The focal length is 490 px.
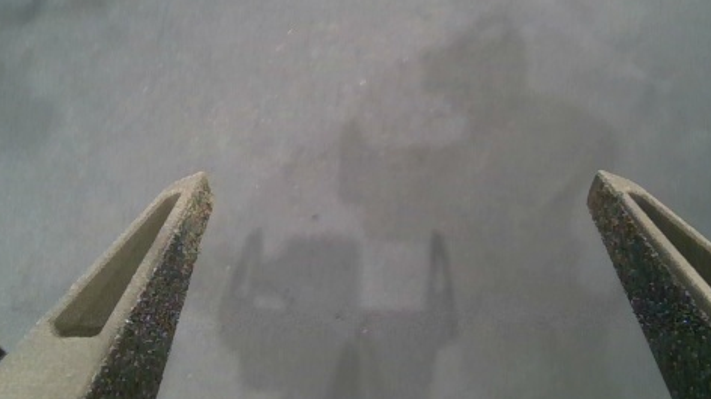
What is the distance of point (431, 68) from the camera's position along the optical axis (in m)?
0.290

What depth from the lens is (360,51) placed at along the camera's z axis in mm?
288

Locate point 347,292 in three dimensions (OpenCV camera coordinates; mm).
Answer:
(-5, 53, 276)

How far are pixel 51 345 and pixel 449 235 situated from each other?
23.1 centimetres

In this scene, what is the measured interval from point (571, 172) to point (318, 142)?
0.150 m

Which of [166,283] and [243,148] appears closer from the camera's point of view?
[166,283]

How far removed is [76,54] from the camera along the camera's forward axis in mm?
280

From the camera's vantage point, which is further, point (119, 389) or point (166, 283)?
point (166, 283)

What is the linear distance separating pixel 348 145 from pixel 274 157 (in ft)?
0.141

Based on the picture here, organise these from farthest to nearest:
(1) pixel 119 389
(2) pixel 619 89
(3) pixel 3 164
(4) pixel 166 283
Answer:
(2) pixel 619 89 > (3) pixel 3 164 > (4) pixel 166 283 > (1) pixel 119 389

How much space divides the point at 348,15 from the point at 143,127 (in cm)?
13.5

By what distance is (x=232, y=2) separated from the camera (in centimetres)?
28.7

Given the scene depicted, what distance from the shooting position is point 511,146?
288 mm

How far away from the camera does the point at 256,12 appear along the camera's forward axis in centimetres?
28.7

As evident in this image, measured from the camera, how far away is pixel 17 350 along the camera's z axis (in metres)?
0.074

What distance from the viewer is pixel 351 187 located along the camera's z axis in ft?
0.923

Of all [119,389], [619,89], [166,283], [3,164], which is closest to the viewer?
[119,389]

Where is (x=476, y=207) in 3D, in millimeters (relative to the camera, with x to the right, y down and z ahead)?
(70, 5, 284)

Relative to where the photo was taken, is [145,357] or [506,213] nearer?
[145,357]

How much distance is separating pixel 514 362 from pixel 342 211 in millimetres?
131

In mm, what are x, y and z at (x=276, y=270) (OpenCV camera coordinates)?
(-45, 40, 275)

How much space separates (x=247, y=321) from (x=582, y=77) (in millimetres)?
243

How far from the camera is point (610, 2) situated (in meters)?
0.299
